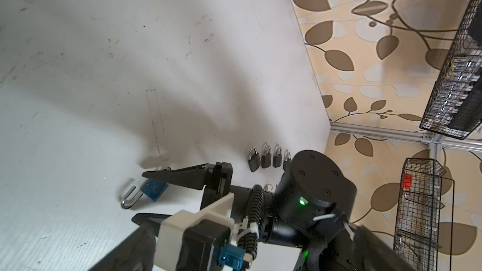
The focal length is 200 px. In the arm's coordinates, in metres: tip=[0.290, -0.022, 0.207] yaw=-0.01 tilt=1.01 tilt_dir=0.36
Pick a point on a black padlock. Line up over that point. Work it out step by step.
Black padlock: pixel (266, 157)
Spot straight below the gripper: (91, 161)
Gap right in the image ≈ 0.328 m
Gap up in the image ≈ -0.081 m (measured in the arm's xy plane; from this camera angle, the point appears above the landing spot)
Image right, in the arm's axes = (cos(yaw), sin(yaw)) = (cos(-0.01), sin(-0.01)) = (1.000, -0.010)
Image up, in the arm's axes = (-sin(yaw), cos(yaw)) = (0.010, 1.000)
Move = gap right * image right + gap up * image up = 0.328 * (1.000, -0.010) + (-0.081) * (0.010, 1.000) = (0.327, -0.084) m
Target = tip + move = (0.290, -0.022) + (0.327, -0.084) = (0.617, -0.106) m
Distance to move = sqrt(0.327^2 + (-0.084)^2) = 0.338 m
Already lined up (within 0.02 m)? 0.338 >= 0.02, so no
